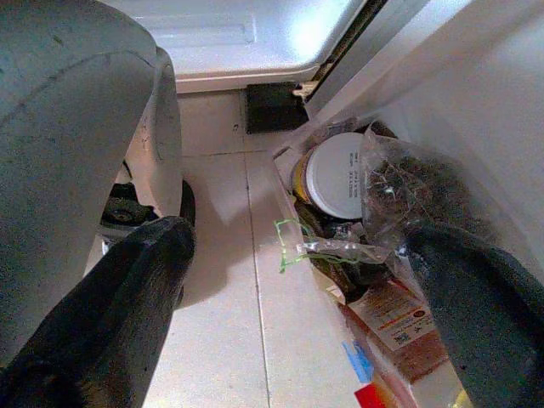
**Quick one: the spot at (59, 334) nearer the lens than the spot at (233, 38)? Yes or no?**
Yes.

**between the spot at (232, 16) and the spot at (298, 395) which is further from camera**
spot at (298, 395)

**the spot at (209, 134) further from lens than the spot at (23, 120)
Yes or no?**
Yes.

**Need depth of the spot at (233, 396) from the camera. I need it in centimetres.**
51.6

